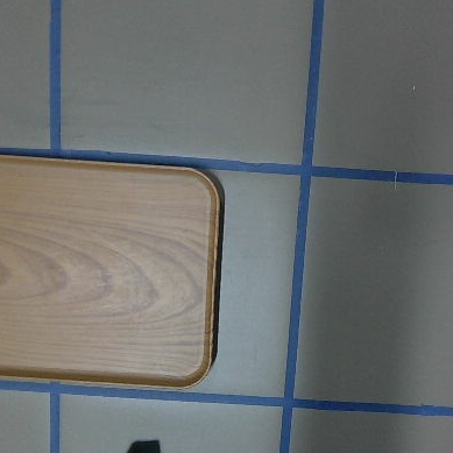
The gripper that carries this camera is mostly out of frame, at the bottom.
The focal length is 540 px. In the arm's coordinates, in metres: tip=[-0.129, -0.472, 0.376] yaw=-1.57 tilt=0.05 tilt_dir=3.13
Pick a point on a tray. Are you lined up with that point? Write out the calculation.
Tray: at (56, 268)
Where the gripper would land: (293, 257)
Error right in the image ≈ -0.235 m
Error up in the image ≈ -0.008 m
Image right, in the arm's axes = (cos(yaw), sin(yaw)) = (cos(-1.57), sin(-1.57)) = (0.001, -1.000)
Image up, in the arm's axes = (-sin(yaw), cos(yaw)) = (1.000, 0.001)
Move = error right · image right + error up · image up = -0.235 · (0.001, -1.000) + (-0.008) · (1.000, 0.001) = (-0.008, 0.235) m
Target = tip + move = (-0.129, -0.472) + (-0.008, 0.235) = (-0.137, -0.237) m
Distance to move = √((-0.008)² + 0.235²) = 0.235 m
Lined up (within 0.02 m)? 0.235 ≥ 0.02, so no
